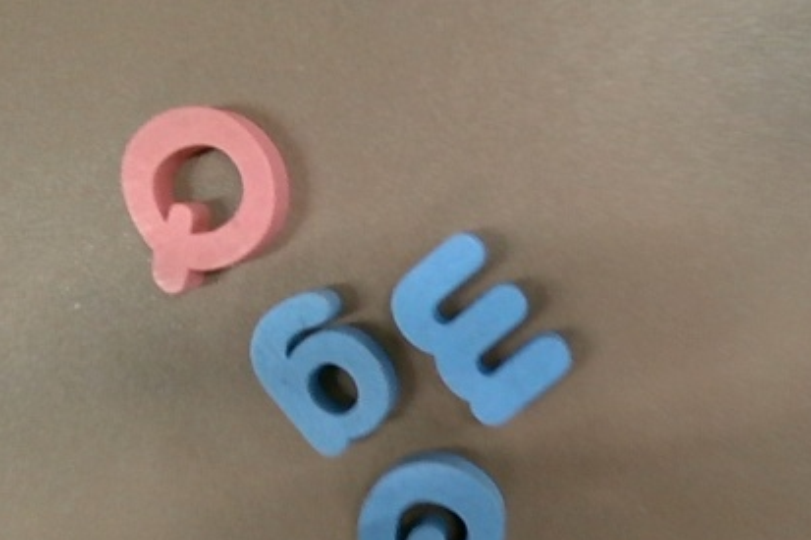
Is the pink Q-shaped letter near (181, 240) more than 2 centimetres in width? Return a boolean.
True

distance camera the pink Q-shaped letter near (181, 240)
155 millimetres.

